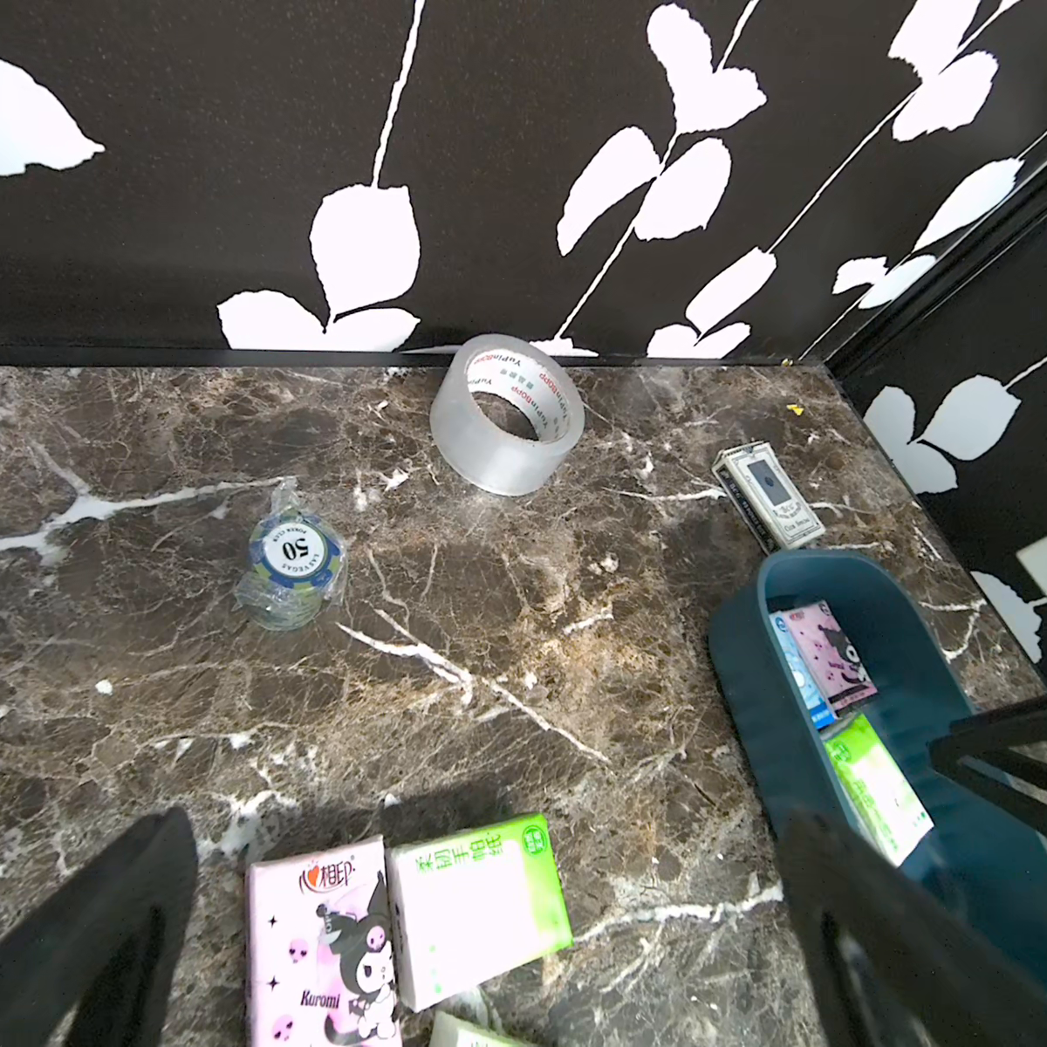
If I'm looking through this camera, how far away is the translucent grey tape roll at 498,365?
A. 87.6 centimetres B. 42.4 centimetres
B.
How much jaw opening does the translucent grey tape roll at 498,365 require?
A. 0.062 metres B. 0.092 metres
B.
